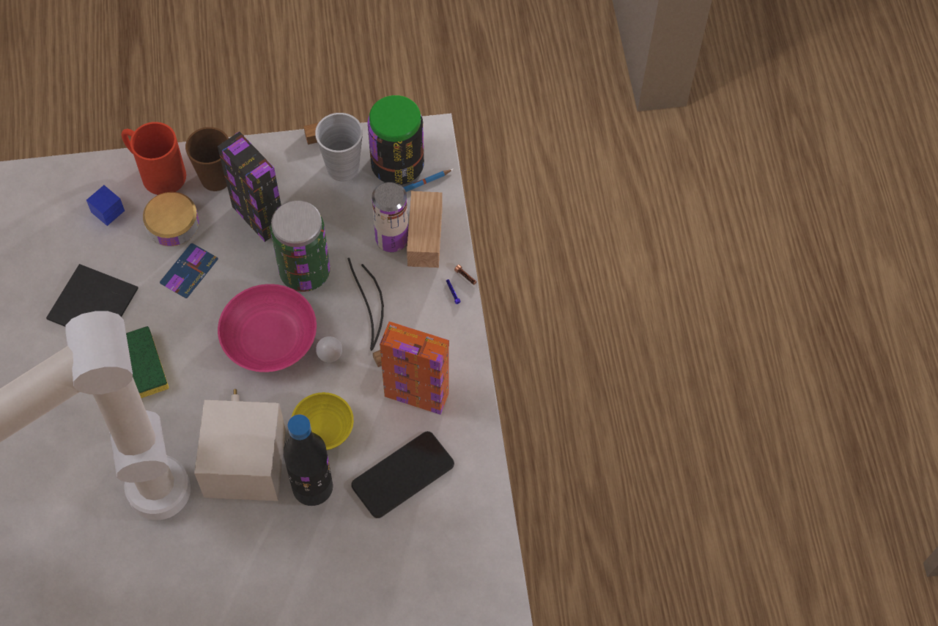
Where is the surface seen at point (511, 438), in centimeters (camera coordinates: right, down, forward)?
(9.1, 27.2, 329.3)

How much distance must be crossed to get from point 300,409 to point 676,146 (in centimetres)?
165.5

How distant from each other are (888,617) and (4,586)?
181.0 cm

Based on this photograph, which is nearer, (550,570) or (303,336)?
(303,336)

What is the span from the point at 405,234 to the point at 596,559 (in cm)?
106.8

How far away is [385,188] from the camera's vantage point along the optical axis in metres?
2.32

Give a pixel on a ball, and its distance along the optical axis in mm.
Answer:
(329, 349), 2302 mm

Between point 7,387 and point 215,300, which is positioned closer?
point 7,387

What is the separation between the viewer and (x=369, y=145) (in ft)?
7.97

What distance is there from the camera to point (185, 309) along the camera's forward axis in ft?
7.78

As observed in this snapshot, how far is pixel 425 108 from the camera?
3.69m

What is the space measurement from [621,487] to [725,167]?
85.8 centimetres

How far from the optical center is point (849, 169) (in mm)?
3620

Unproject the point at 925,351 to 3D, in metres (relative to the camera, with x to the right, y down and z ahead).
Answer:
(1.019, 0.086, 3.401)

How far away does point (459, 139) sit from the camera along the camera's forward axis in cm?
364.6

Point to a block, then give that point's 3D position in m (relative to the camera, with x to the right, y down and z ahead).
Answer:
[424, 229], at (-0.070, -0.130, 2.388)

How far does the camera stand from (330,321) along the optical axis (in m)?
2.37

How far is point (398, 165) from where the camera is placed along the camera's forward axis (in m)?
2.42

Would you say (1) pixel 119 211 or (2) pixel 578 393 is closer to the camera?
(1) pixel 119 211
